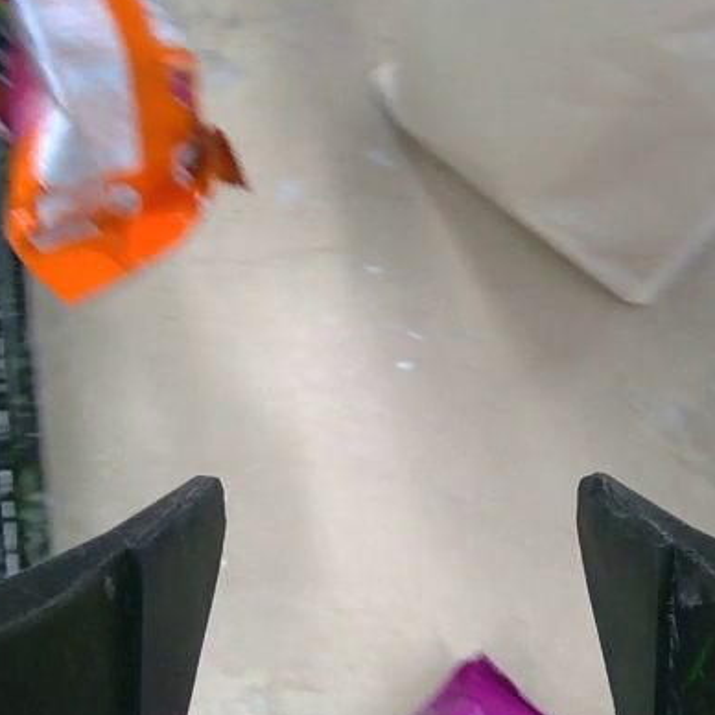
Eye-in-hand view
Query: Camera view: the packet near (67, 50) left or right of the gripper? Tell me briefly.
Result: Compared with the jaws, the packet near (67, 50) is off to the left.
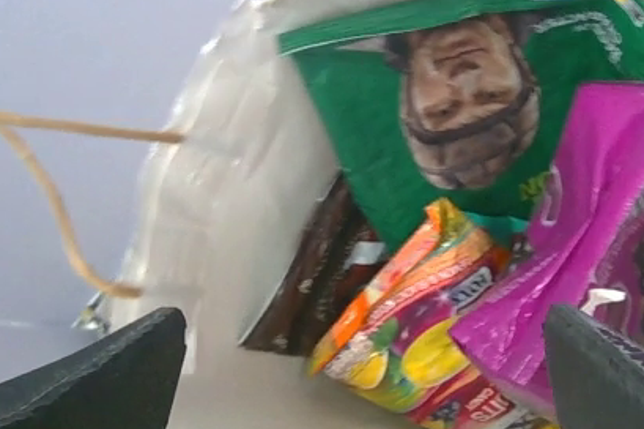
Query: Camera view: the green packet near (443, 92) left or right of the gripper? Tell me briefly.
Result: Compared with the jaws, the green packet near (443, 92) is off to the right.
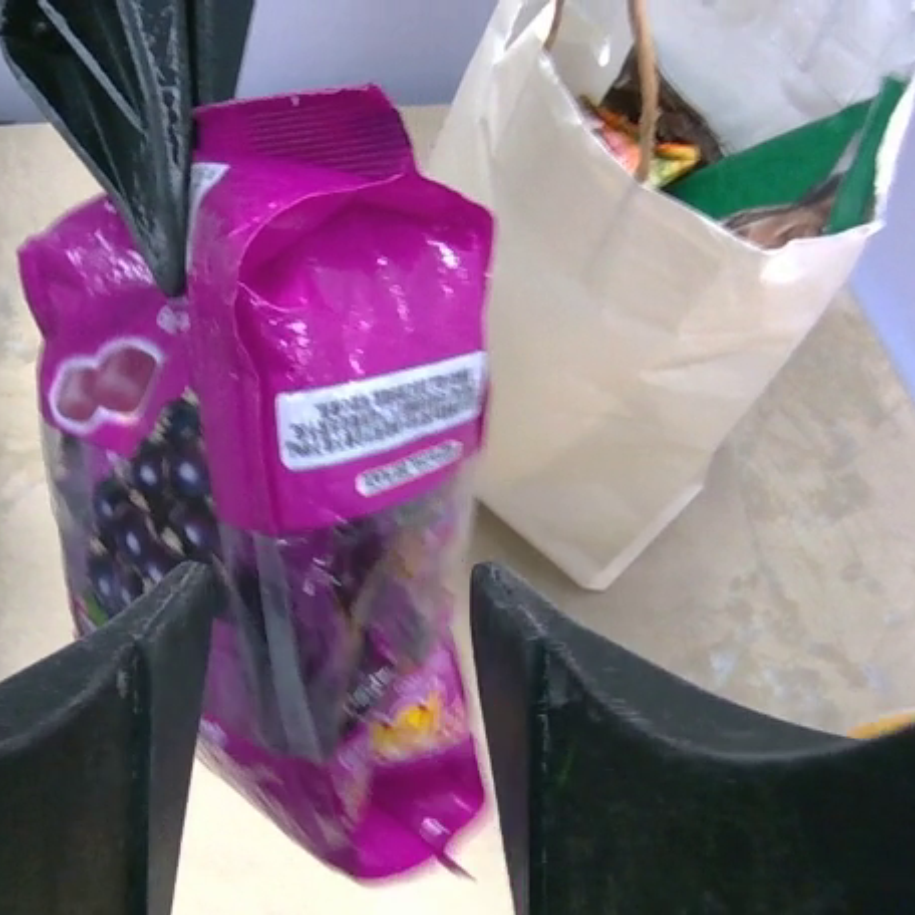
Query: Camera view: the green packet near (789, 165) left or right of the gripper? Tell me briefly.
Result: Compared with the jaws, the green packet near (789, 165) is off to the right.
